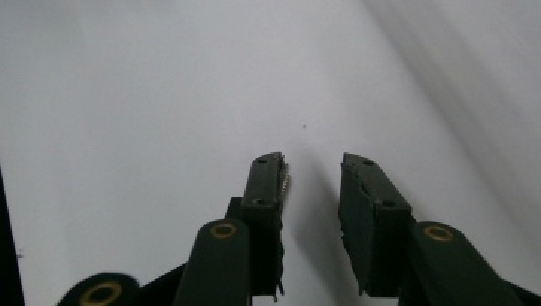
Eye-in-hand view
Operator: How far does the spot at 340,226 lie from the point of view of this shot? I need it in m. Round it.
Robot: It's about 0.12 m away.
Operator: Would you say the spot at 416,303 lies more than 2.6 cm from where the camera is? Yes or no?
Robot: yes
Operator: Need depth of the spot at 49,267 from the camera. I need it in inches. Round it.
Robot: Roughly 5 in from the viewpoint.
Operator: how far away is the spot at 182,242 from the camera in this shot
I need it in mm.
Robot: 129 mm from the camera.
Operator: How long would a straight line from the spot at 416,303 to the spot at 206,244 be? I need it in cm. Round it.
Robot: About 4 cm, straight-line.
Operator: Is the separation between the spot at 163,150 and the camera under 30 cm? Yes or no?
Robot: yes
